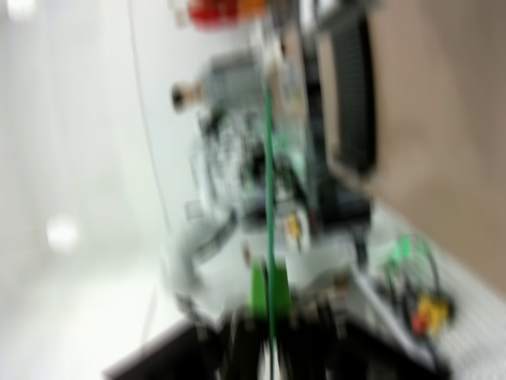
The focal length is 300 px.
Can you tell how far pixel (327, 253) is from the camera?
Pixel (327, 253) sits about 2.7 feet away.
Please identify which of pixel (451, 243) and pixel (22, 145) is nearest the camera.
Pixel (451, 243).
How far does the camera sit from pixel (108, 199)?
Looks like 16.0 feet.
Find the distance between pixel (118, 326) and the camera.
11.3 feet, roughly.
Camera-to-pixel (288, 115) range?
About 6.8 feet from the camera.
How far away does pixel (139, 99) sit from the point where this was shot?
14.5 feet.
